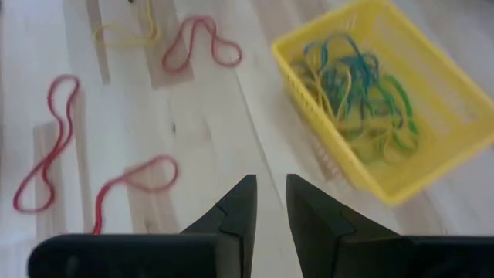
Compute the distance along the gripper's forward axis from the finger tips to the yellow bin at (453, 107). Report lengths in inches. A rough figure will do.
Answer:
Roughly 4 in.
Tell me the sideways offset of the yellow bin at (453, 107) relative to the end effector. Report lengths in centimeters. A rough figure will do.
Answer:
It comes to 16 cm to the right.
